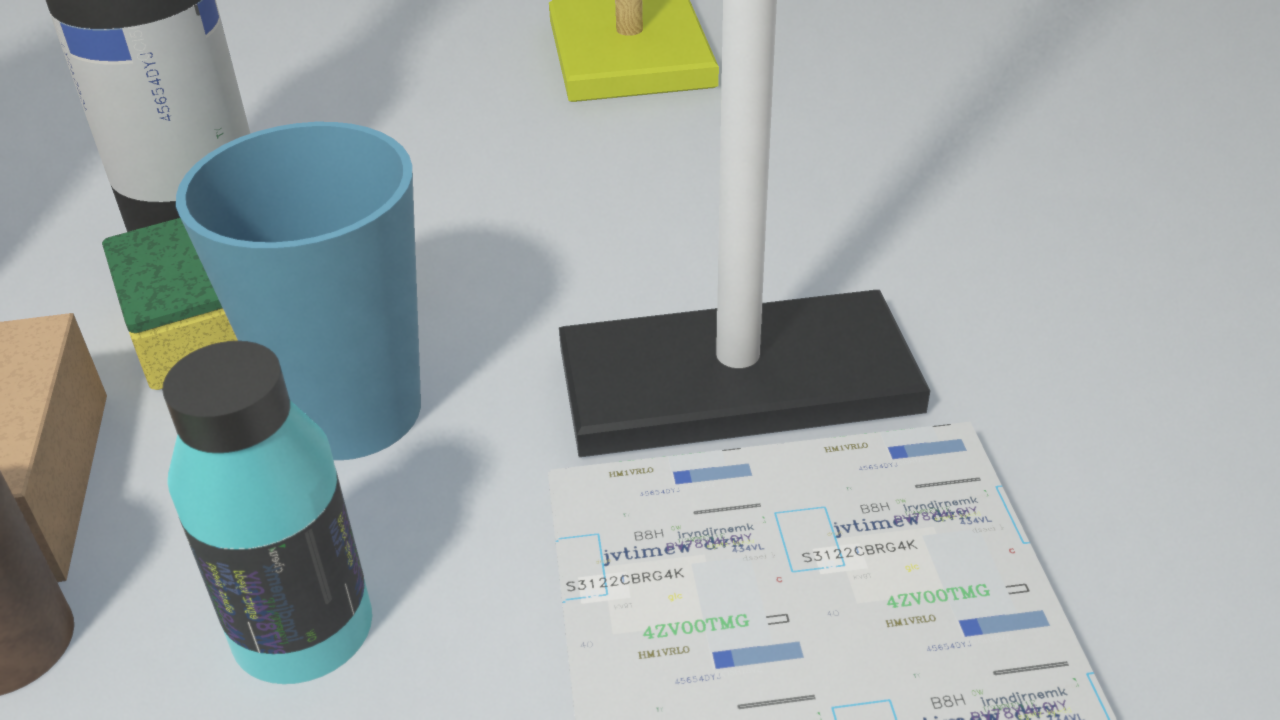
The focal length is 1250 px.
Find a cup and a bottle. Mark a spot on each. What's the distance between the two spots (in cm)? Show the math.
Cup: at (322, 283), depth ≈ 38.8 cm
Bottle: at (264, 515), depth ≈ 33.1 cm
Gap across the image ≈ 6.5 cm
Depth gap = 38.8 - 33.1 = 5.7 cm
Distance = sqrt(gap across the image^2 + depth gap^2) = sqrt(6.5^2 + 5.7^2) = 8.6 cm
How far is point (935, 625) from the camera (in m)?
0.371
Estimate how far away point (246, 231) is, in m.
0.435
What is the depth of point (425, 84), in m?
0.661
